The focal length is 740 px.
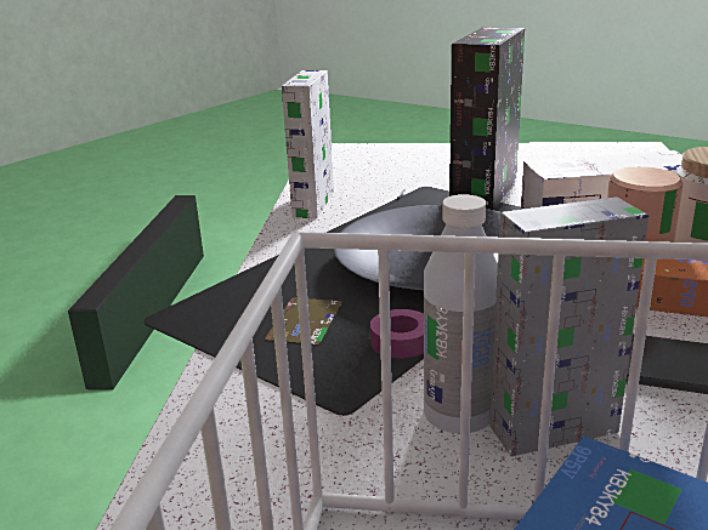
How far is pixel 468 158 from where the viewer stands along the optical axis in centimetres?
94.9

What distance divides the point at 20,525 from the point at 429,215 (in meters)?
1.108

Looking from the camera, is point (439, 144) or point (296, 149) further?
point (439, 144)

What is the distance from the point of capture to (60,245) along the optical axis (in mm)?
2793

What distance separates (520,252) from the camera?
1.288ft

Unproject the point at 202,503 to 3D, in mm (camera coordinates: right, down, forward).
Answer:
(-103, 163, 507)

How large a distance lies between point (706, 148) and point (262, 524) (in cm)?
67.3

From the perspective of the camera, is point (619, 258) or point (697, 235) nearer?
point (619, 258)

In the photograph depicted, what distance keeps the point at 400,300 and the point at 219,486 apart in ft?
1.564

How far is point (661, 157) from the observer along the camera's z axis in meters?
0.940

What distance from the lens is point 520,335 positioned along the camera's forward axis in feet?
1.604

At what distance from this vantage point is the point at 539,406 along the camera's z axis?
0.519 metres

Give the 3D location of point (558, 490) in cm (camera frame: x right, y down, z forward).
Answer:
(10.5, 11.7, 37.5)

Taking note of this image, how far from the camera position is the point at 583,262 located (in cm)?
47.8

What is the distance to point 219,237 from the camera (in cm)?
280.9

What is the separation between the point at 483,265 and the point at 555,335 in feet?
0.357
